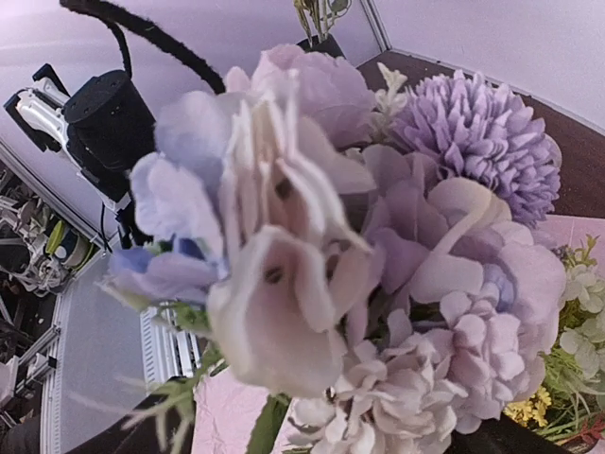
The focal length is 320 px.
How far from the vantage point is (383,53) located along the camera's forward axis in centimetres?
78.2

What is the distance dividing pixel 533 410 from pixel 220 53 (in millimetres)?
868

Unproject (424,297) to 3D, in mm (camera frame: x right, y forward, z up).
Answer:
(27, 69, -17)

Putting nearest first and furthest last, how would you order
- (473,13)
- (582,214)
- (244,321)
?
1. (244,321)
2. (582,214)
3. (473,13)

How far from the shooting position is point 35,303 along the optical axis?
237.3 cm

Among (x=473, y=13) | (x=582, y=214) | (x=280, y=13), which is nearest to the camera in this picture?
(x=582, y=214)

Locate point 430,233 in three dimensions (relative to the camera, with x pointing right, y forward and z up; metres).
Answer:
(0.030, 0.075, -0.002)

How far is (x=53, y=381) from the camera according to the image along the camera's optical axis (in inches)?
22.36

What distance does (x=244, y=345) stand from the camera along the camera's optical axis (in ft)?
0.18

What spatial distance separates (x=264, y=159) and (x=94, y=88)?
0.751 ft

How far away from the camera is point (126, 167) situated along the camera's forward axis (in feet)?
0.70

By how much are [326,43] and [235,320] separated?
453 millimetres

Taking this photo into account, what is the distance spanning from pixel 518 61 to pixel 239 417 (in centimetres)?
72.2

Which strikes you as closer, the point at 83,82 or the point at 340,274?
the point at 340,274

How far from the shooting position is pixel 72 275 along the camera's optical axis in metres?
0.83

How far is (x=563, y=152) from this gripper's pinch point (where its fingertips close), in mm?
486

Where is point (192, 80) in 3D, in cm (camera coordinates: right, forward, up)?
(-28.6, 71.0, 35.8)

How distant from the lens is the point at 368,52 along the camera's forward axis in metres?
0.84

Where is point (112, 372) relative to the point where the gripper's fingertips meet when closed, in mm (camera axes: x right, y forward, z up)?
(-376, 403, -229)

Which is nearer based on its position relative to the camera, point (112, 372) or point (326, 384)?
point (326, 384)

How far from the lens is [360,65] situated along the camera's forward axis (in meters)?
0.79

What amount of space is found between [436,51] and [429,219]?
0.76 m

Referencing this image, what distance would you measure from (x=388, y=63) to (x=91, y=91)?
2.366 ft

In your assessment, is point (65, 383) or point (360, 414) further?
point (65, 383)

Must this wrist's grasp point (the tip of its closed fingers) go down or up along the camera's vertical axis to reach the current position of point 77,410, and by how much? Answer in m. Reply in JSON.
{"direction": "down", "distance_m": 0.333}

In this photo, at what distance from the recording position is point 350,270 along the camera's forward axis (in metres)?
0.06

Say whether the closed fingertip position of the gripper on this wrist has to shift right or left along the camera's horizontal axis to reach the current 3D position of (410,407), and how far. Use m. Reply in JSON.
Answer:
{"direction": "right", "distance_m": 0.020}
